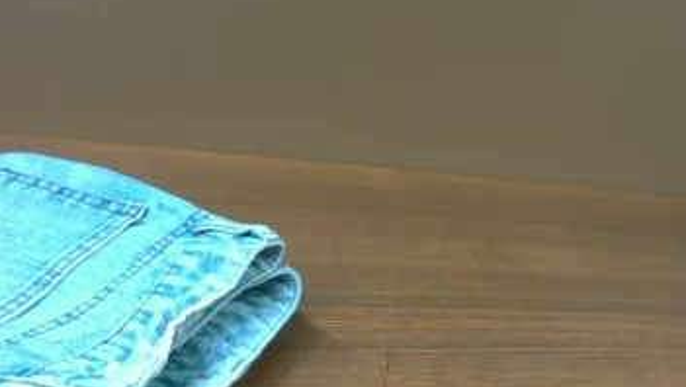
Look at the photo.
Q: Is the spot at <546, 200> nearer the camera than the spot at <464, 331>, or is it the reverse?
A. the spot at <546, 200> B. the spot at <464, 331>
A: B
Q: Range to the spot at <681, 85>?
A. 92.6 cm B. 59.9 cm C. 143.0 cm
A: B
Q: the depth at the spot at <378, 239>?
A. 93.0 cm B. 50.1 cm
A: B
